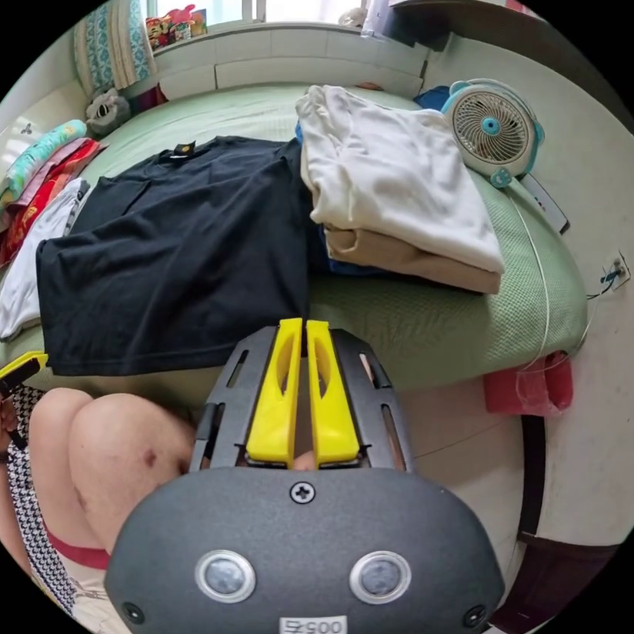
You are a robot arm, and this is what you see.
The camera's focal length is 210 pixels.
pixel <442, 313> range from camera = 9 inches
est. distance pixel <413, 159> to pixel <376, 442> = 10 inches
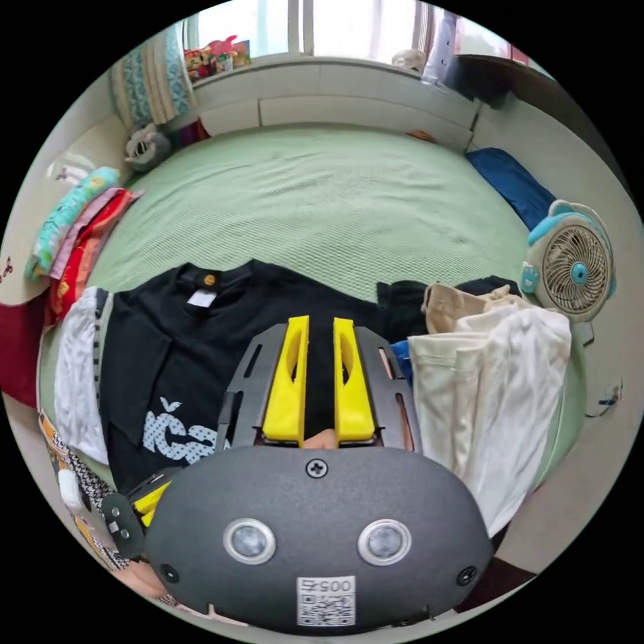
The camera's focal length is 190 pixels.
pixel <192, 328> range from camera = 9 inches
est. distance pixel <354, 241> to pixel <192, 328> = 11 inches
